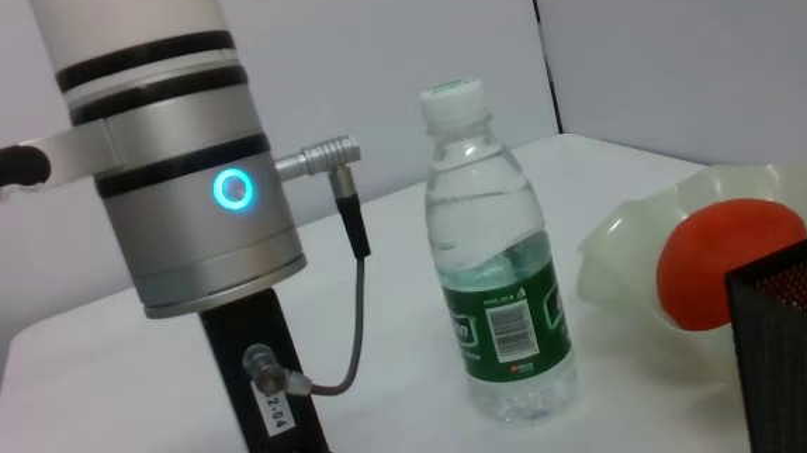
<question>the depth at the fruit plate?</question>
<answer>20.5 inches.</answer>
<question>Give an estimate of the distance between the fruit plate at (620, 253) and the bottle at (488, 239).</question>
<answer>5.6 inches.</answer>
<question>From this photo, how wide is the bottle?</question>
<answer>2.3 inches.</answer>
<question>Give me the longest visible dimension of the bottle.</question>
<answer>7.0 inches.</answer>
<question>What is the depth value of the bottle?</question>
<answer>16.0 inches.</answer>
